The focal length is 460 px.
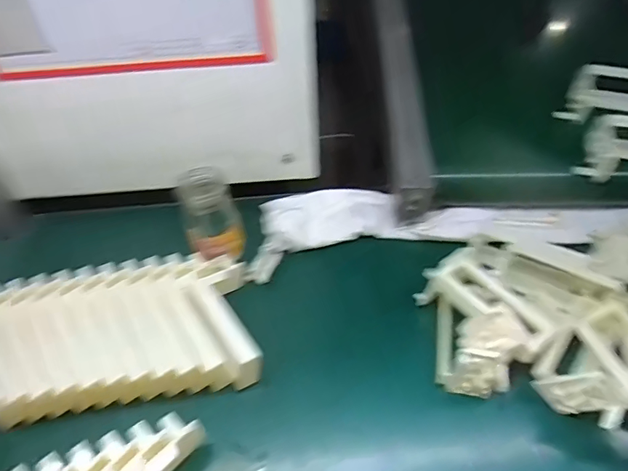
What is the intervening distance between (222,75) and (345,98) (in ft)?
4.051

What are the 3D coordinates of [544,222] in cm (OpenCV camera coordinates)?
(29.8, -1.6, 59.6)

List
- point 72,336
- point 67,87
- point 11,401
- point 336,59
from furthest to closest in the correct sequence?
1. point 336,59
2. point 67,87
3. point 72,336
4. point 11,401

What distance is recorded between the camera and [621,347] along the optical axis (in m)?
0.461

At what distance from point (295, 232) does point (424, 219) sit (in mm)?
168

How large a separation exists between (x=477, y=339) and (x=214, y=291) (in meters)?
0.284

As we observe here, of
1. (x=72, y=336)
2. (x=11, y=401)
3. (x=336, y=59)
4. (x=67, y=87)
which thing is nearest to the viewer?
(x=11, y=401)

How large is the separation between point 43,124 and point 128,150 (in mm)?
101

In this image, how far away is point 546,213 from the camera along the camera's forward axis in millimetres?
594

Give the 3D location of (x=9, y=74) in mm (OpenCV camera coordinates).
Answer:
(-340, -180, 514)

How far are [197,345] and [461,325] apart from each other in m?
0.276

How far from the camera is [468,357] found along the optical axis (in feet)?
1.420

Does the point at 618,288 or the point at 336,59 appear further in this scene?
the point at 336,59

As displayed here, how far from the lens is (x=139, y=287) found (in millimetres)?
514

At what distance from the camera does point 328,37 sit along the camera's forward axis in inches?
67.35

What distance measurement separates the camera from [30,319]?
49.1 centimetres

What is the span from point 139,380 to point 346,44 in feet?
5.024

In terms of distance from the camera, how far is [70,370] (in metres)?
0.460

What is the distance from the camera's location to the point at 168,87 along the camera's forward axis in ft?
1.923

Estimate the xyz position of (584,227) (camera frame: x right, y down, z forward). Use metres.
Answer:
(0.343, -0.010, 0.583)

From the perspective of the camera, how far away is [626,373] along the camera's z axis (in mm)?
424

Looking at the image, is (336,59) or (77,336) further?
(336,59)

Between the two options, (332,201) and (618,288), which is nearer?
(618,288)
